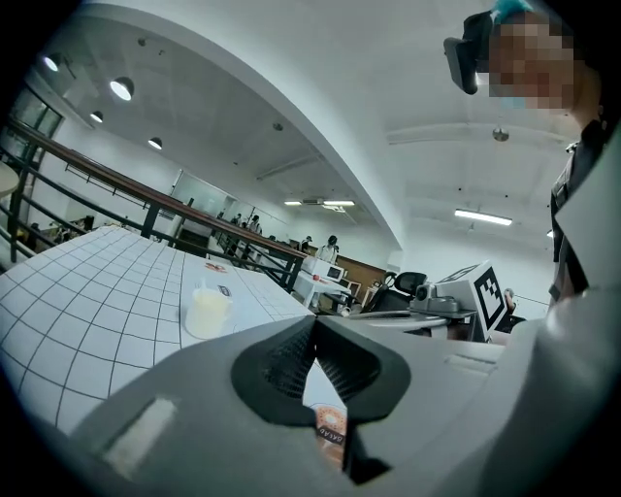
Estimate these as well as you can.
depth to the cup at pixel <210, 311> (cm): 24
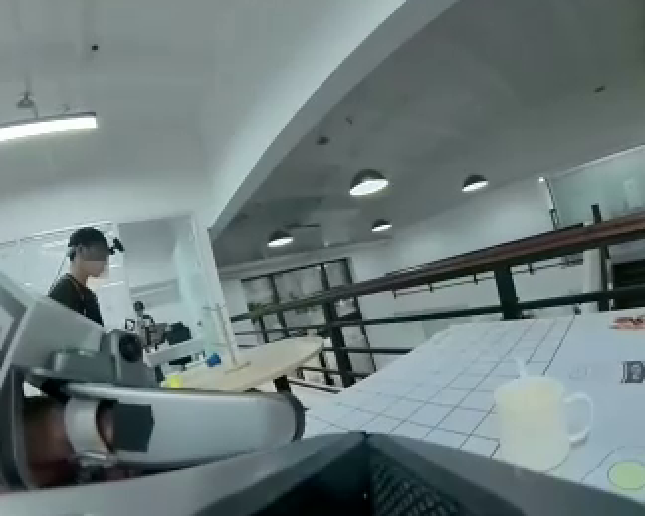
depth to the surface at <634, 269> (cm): 344
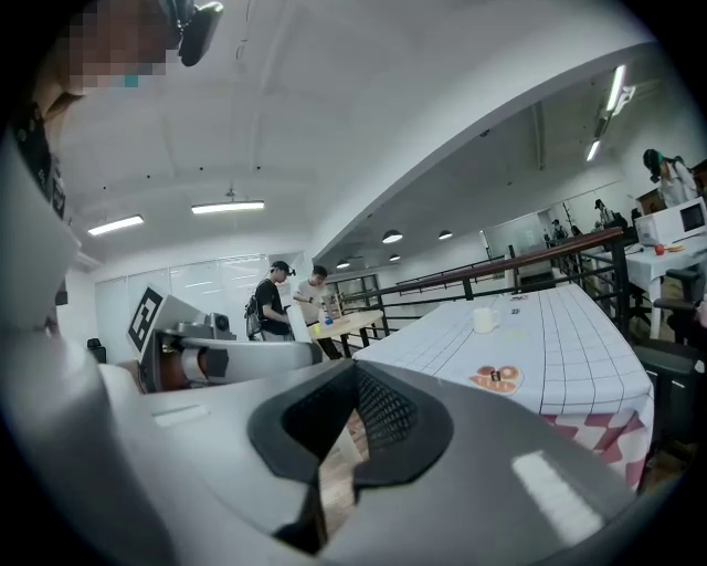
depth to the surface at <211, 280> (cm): 276
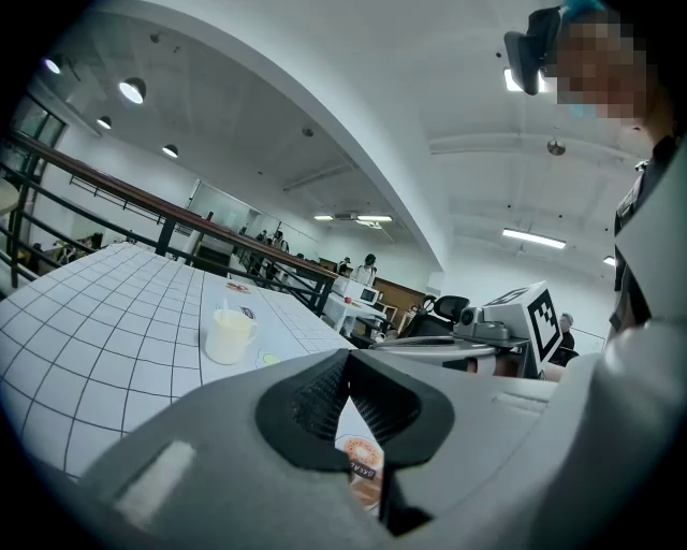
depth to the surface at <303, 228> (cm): 587
